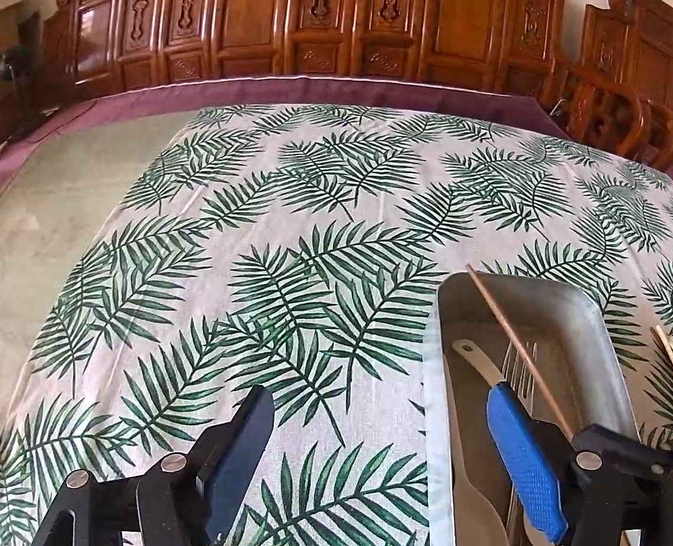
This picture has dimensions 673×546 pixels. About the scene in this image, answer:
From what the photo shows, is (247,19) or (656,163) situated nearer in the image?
(656,163)

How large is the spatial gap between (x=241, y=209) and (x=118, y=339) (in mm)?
177

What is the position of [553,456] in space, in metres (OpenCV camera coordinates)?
(0.054, 0.046, 0.071)

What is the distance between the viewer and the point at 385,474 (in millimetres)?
187

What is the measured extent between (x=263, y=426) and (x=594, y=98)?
3.556ft

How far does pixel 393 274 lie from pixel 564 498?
0.244 metres

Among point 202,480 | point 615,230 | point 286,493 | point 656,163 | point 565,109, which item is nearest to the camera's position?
point 202,480

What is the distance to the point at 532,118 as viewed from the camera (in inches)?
35.47

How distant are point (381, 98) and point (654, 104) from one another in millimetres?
746

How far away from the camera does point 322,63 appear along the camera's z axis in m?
1.069

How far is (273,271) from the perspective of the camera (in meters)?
0.298

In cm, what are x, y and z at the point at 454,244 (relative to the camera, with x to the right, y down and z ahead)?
(10.9, -2.7, 32.4)

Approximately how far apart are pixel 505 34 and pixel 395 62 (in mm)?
395

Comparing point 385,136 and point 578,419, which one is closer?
point 578,419

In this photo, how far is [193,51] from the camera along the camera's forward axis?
1.055m

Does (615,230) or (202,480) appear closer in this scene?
(202,480)

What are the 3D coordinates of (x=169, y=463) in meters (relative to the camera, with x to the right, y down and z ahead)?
(-0.043, 0.046, 0.075)

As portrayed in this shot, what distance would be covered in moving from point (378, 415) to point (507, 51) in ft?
4.083

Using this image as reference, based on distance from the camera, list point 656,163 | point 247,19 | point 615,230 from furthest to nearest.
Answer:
1. point 247,19
2. point 656,163
3. point 615,230

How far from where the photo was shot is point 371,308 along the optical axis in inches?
10.77

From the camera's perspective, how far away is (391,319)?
0.266 meters

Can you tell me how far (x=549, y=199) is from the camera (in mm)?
392

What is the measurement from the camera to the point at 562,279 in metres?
0.297
